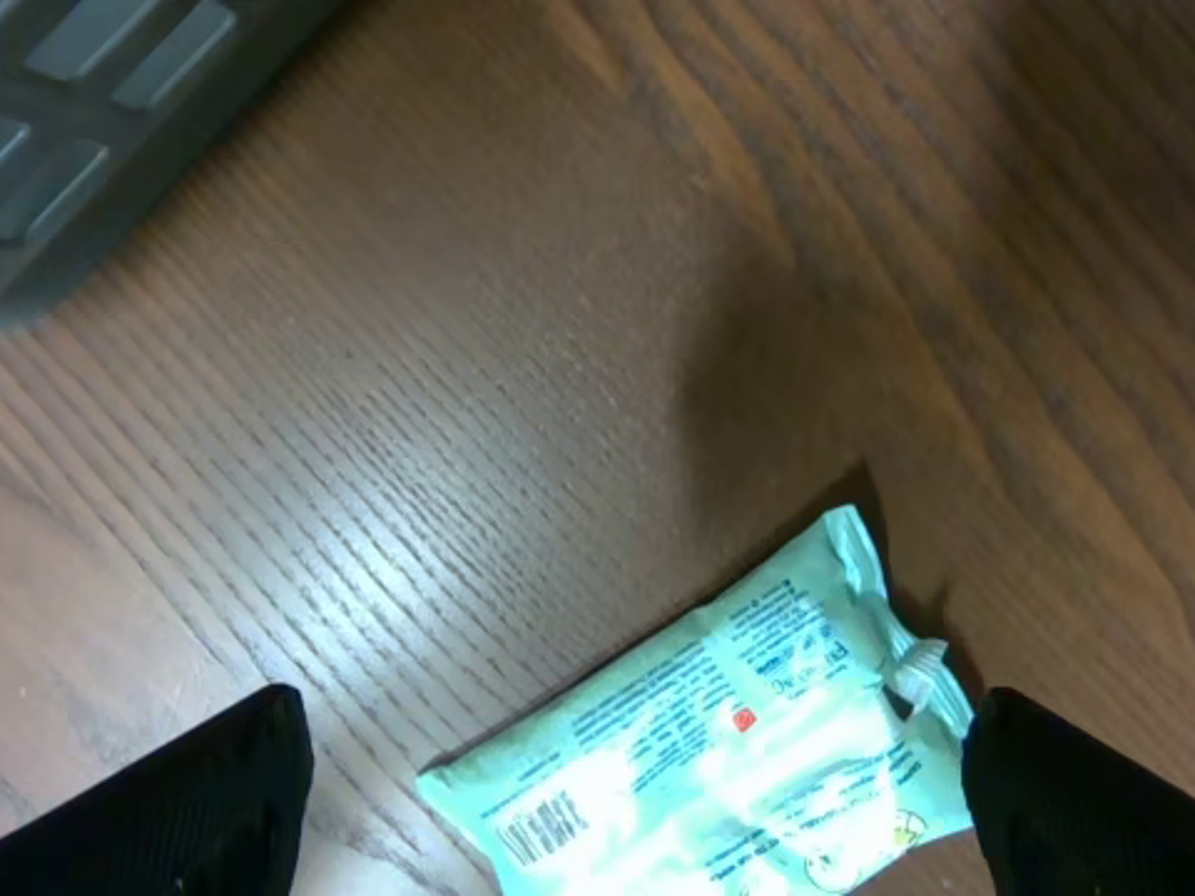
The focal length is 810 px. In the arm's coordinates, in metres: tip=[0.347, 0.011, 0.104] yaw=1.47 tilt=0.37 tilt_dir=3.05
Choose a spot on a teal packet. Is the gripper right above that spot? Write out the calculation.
Teal packet: at (720, 772)
Spot straight below the gripper: (628, 542)
Error right in the image ≈ 0.022 m
Error up in the image ≈ -0.053 m
Image right, in the arm's axes = (cos(yaw), sin(yaw)) = (cos(1.47), sin(1.47)) = (0.101, 0.995)
Image up, in the arm's axes = (-sin(yaw), cos(yaw)) = (-0.995, 0.101)
Move = error right × image right + error up × image up = 0.022 × (0.101, 0.995) + (-0.053) × (-0.995, 0.101) = (0.055, 0.017) m
New position = tip + move = (0.347, 0.011) + (0.055, 0.017) = (0.402, 0.028) m
Distance to move = √(0.055² + 0.017²) = 0.058 m
Lined up (within 0.02 m)? 0.058 ≥ 0.02, so no
